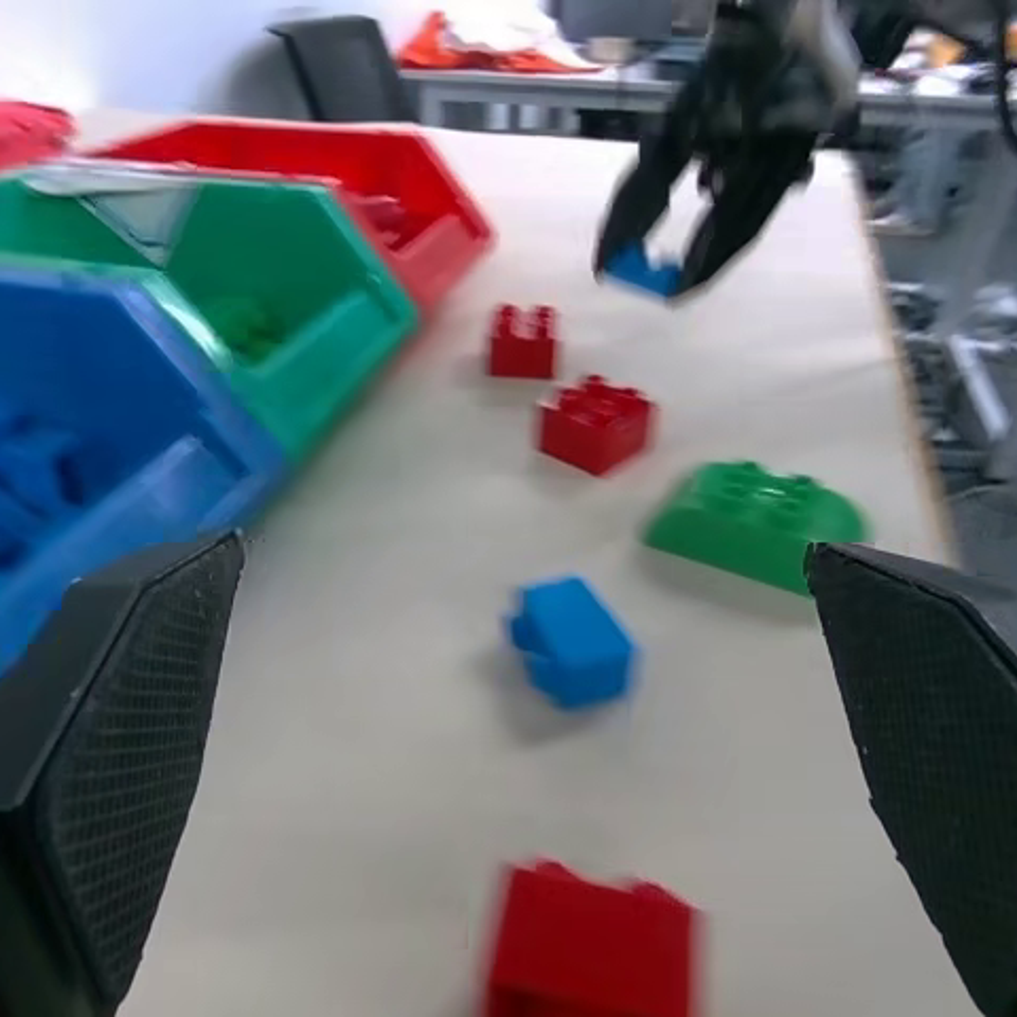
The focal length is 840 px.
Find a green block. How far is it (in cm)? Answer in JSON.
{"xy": [734, 518], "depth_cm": 24.5}
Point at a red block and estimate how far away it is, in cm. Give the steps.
Position in the image: (583, 948)
Edge pixels: (496, 939), (696, 939)
Span in the image = 696 - 496 = 200 px
True span ≈ 3.0 cm
Distance from the camera = focal length · true span / span in the image = 840 · 3.0 / 200 = 12.6 cm
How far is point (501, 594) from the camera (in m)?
0.242
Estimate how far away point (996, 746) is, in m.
0.067
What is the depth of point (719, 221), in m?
0.349
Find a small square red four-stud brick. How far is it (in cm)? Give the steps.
Position in the image: (522, 344)
Edge pixels: (491, 340), (558, 344)
Span in the image = √((558 - 491)² + (344 - 340)²) = 67 px
True span ≈ 2.8 cm
Distance from the camera = focal length · true span / span in the image = 840 · 2.8 / 67 = 35.1 cm
